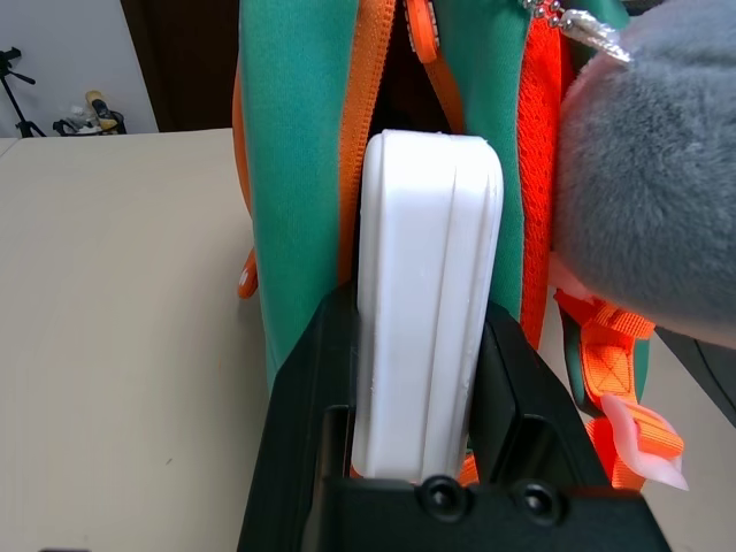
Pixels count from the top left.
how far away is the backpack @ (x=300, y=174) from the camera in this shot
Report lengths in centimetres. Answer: Approx. 11.8 centimetres.
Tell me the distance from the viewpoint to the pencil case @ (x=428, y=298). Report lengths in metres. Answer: Approx. 0.102 metres.
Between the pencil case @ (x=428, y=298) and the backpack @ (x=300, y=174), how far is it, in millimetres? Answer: Approx. 47 millimetres.
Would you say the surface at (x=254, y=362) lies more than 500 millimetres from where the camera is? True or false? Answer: False.
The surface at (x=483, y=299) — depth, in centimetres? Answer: Approx. 10.3 centimetres.
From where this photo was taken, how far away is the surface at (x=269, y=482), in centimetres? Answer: Approx. 6.7 centimetres.
